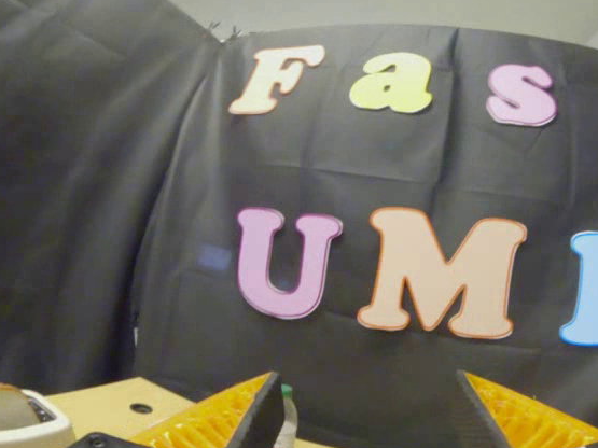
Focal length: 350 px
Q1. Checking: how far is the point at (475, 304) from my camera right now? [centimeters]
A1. 62.3 centimeters.

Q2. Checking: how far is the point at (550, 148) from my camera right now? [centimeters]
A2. 62.5 centimeters.

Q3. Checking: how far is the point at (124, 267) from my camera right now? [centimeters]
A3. 96.3 centimeters.

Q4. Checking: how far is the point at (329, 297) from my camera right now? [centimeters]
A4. 76.6 centimeters.

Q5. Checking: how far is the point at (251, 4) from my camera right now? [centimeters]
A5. 188.4 centimeters.

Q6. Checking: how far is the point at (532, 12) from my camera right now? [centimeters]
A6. 134.3 centimeters.

